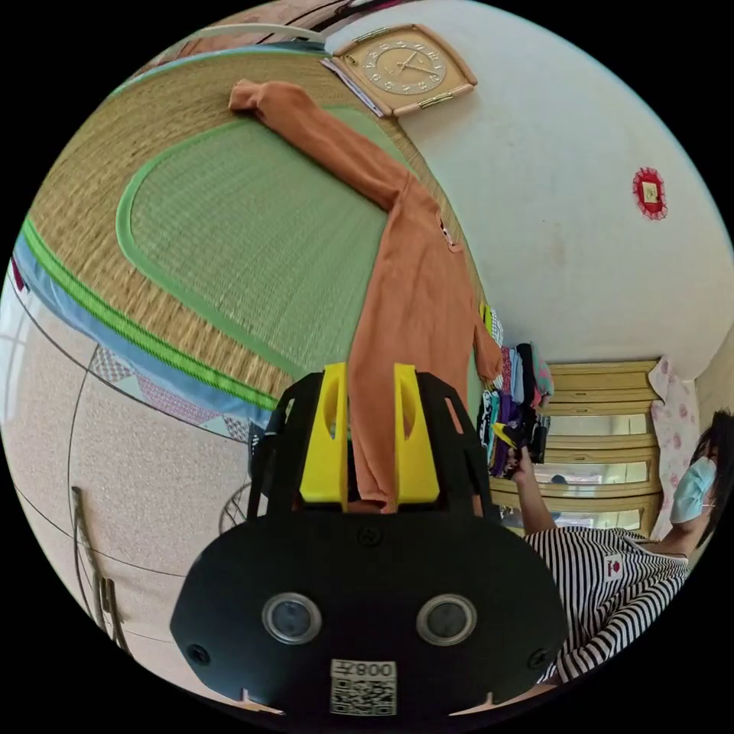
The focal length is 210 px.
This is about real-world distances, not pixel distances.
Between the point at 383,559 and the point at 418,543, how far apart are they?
0.033ft

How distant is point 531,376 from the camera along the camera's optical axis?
128.6cm

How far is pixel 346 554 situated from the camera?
0.139ft

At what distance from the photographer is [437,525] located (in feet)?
0.16

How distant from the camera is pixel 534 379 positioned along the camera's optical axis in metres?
1.27

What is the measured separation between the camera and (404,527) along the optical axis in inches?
1.91

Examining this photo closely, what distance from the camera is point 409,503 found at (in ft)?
0.20

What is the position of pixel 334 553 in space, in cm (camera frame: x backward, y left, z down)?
(-4.3, 0.9, 4.5)

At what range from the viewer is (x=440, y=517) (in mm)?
50

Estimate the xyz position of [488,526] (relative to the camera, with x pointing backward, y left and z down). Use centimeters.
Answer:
(-4.7, -3.4, 4.4)

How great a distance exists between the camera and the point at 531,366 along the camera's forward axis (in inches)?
51.17

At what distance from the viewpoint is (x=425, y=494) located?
2.45 inches

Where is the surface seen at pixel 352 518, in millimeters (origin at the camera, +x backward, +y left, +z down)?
(-51, 5, 39)
